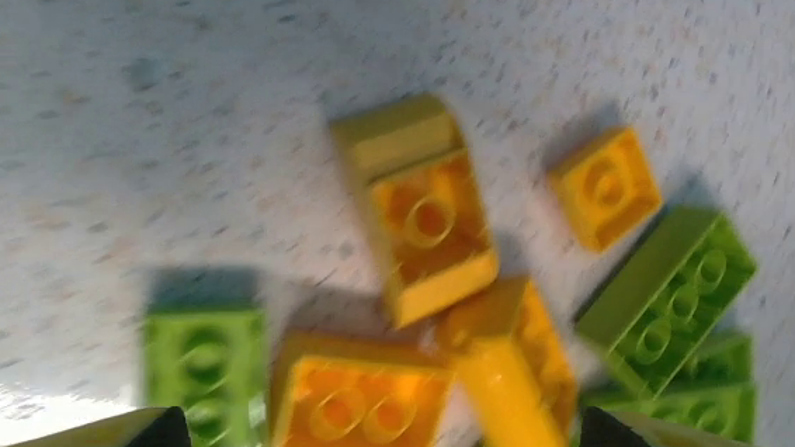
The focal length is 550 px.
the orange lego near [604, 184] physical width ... 0.032 m
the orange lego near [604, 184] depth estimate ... 0.183 m
